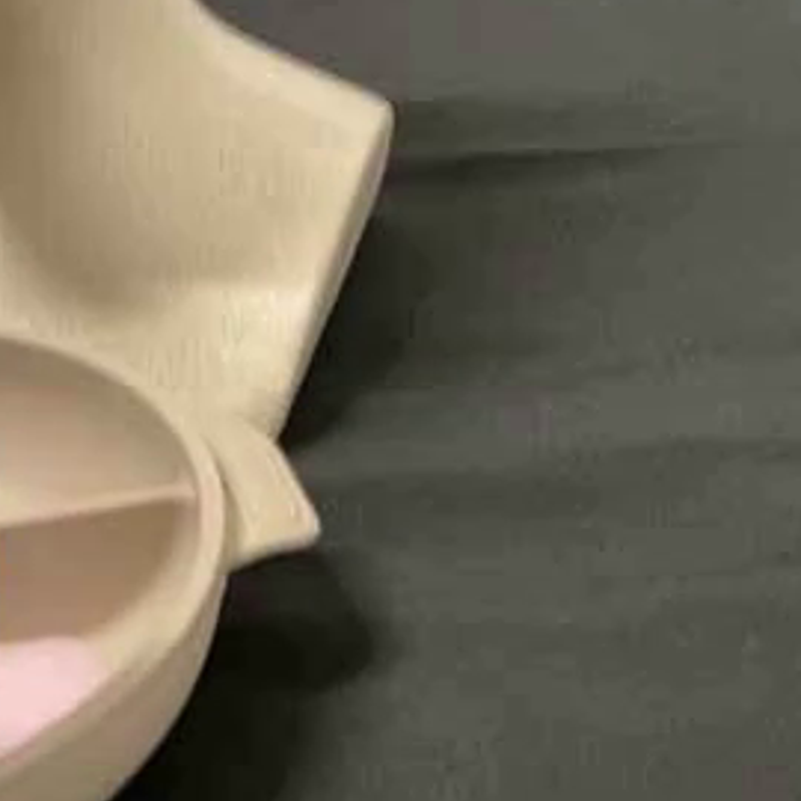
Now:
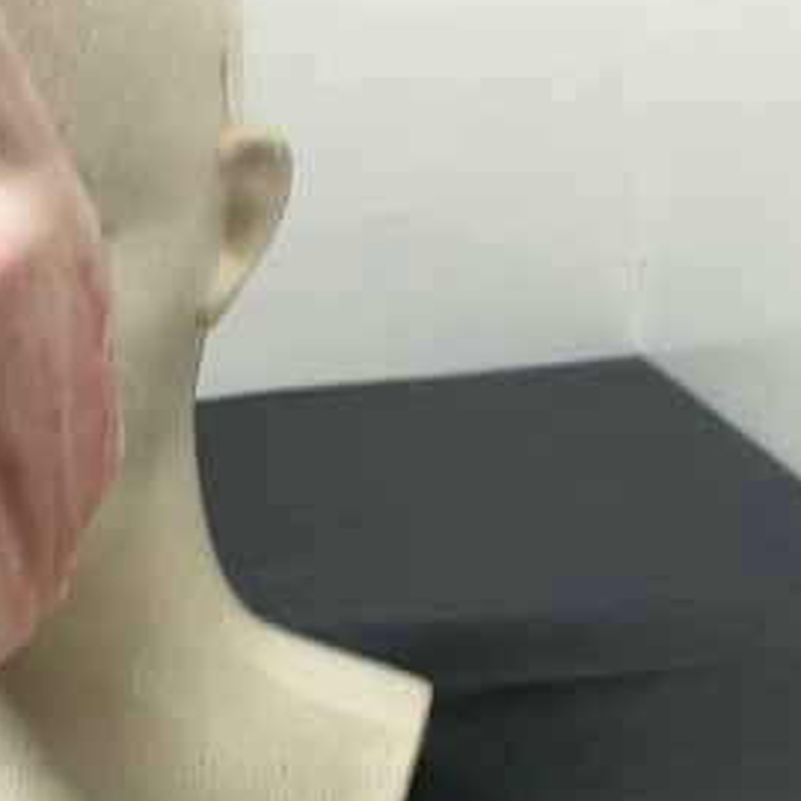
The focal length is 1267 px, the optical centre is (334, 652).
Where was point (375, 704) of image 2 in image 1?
[328, 105]
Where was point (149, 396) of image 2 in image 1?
out of view
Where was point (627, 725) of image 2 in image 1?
[600, 194]
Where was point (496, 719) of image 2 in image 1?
[464, 188]
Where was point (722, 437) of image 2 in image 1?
out of view
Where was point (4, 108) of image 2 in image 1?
out of view
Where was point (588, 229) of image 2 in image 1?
out of view
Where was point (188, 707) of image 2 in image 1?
[112, 72]
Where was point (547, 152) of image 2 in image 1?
out of view
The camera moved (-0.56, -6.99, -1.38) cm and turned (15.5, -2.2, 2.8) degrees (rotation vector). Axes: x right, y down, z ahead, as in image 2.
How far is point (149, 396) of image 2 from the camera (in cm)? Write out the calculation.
In image 1: out of view, so can't triangulate
Depth by eye ≈ 33.2 cm
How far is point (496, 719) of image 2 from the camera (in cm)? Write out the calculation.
In image 1: (464, 188)
Lens distortion: small
Without the rotation = (464, 188) rotated by (-15.5, 2.2, -2.8) degrees = (491, 542)
Parallax in y = 542 − 719 = -177 px
Pixels from centre = 542 − 652 = -110 px
Depth = (focal length × move down − pixels from centre × move ahead) ÷ parallax = (1267 × (-6.99) − (-110) × (-1.38)) ÷ (-177) = (-8856.33 − 151.8) ÷ (-177) = -9008.13 ÷ (-177) = 50.9 cm
